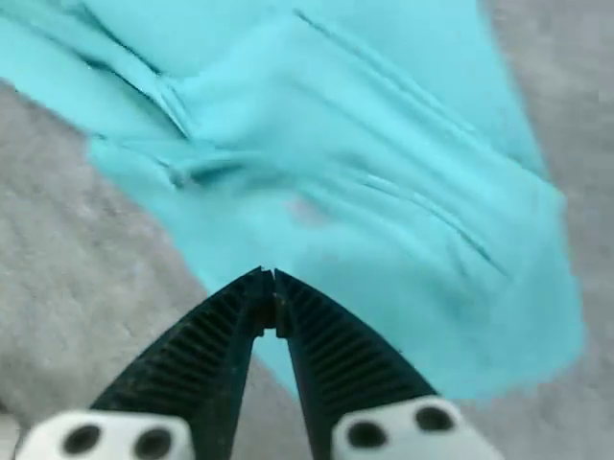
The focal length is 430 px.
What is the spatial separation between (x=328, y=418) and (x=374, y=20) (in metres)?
0.112

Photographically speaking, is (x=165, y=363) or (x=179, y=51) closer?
(x=165, y=363)

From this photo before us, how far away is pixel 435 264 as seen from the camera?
0.548ft

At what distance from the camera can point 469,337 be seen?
18.3 cm

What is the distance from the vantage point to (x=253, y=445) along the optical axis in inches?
8.93

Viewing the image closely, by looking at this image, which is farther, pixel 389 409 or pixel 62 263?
pixel 62 263

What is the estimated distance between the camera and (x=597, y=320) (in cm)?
18.5

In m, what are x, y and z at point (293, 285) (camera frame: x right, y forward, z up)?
(-0.002, 0.125, -0.017)

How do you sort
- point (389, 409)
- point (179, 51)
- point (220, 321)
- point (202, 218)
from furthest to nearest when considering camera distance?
point (202, 218) > point (179, 51) > point (220, 321) > point (389, 409)

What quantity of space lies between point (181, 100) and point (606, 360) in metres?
0.211

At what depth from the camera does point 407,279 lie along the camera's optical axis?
0.560 ft

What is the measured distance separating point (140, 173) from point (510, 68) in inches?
5.01

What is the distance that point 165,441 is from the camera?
0.239 feet

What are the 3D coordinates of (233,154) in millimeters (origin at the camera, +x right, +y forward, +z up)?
(-23, 149, 24)

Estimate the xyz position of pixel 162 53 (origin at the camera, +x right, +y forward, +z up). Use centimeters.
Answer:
(-4.4, 13.9, 5.4)

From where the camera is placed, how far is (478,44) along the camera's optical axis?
136 millimetres

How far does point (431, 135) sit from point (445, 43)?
29 mm

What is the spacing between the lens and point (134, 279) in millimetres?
179

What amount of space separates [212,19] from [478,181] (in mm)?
102

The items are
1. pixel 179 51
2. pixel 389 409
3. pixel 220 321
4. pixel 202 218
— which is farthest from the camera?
pixel 202 218

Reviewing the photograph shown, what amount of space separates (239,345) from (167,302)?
0.305ft

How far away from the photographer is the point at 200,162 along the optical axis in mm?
149

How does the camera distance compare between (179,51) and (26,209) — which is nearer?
(179,51)
